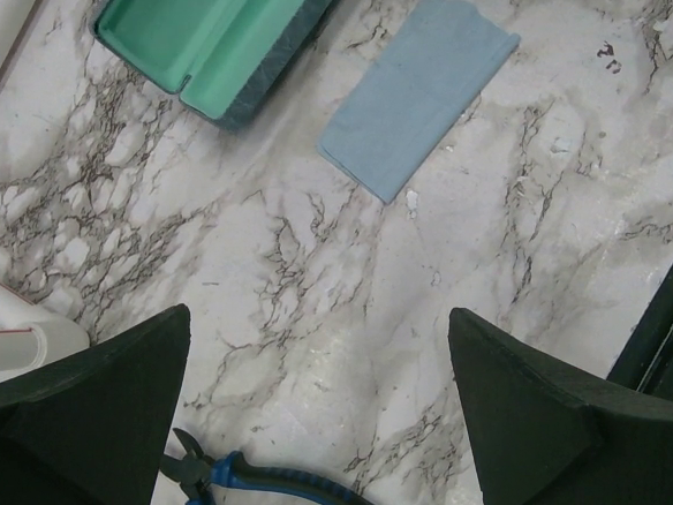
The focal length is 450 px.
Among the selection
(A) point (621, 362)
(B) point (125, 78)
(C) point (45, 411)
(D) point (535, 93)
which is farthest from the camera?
(B) point (125, 78)

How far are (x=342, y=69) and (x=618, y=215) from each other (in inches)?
7.94

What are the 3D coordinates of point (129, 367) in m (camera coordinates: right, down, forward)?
(-0.049, 0.027, 0.105)

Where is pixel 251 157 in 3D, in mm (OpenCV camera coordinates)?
(-60, -68, 324)

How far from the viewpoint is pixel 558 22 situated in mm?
290

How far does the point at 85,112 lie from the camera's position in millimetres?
358

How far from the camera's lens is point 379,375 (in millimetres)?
288

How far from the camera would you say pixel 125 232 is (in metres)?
0.338

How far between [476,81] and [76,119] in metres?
0.305

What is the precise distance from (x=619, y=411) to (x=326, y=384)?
24.3 cm

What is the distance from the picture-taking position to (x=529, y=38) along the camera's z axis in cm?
29.3

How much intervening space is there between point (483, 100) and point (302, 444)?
0.254 m

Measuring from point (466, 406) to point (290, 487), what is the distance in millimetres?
187

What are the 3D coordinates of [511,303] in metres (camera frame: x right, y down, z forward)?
(0.108, 0.032, 0.277)

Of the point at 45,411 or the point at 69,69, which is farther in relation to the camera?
the point at 69,69

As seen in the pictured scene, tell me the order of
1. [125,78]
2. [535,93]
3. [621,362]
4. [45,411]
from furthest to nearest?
[125,78] > [535,93] > [621,362] > [45,411]

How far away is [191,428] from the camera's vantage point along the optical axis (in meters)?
0.310

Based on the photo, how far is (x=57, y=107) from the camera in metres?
0.364

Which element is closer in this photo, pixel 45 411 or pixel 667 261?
pixel 45 411

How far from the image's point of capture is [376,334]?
29.1 centimetres

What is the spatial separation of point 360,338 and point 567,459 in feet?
0.734

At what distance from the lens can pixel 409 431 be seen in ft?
0.920

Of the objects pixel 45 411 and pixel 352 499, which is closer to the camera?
pixel 45 411
